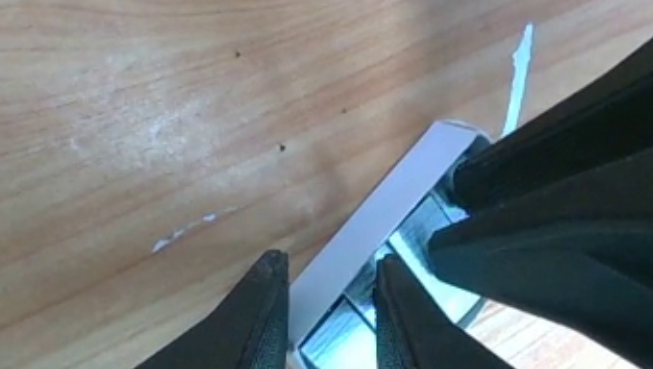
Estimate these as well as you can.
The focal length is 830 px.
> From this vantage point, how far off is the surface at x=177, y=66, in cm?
13.8 centimetres
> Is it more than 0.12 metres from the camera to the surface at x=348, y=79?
yep
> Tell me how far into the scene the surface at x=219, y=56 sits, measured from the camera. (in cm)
14.1 centimetres
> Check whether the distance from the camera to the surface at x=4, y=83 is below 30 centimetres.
yep
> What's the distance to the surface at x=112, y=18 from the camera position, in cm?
13.1 centimetres
